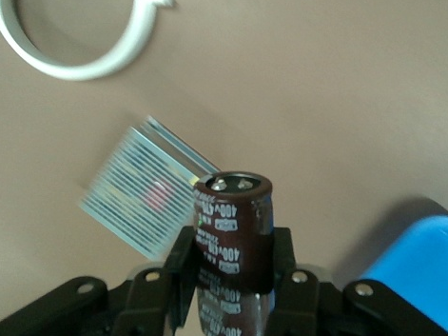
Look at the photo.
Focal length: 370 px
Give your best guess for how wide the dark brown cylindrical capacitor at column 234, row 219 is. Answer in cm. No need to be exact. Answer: 3 cm, roughly.
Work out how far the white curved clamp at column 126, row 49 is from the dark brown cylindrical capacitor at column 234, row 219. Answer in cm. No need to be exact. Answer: I'd say 28 cm.
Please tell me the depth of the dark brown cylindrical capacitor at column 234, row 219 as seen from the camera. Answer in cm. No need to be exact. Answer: The depth is 13 cm.
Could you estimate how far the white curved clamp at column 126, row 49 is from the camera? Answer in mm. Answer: Maybe 365 mm.
